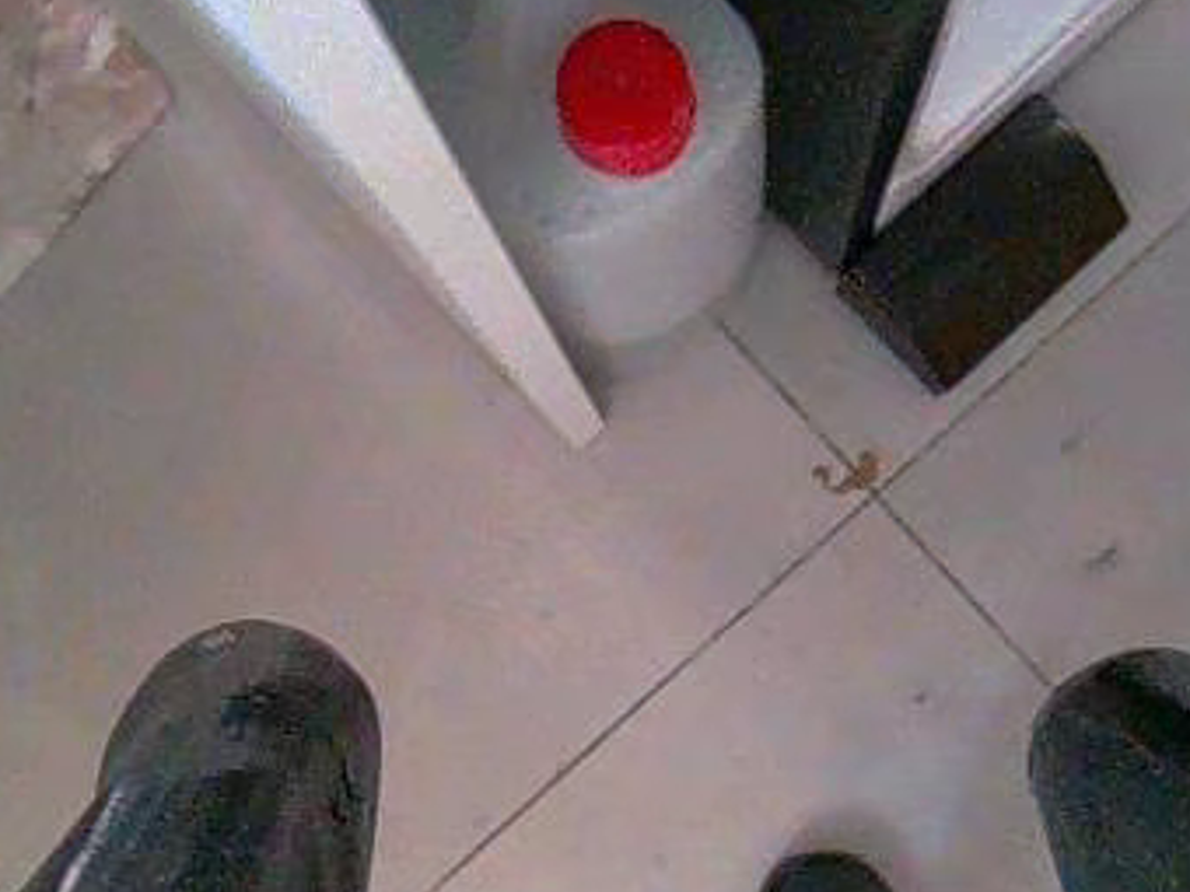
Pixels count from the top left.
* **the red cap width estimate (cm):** 4.4
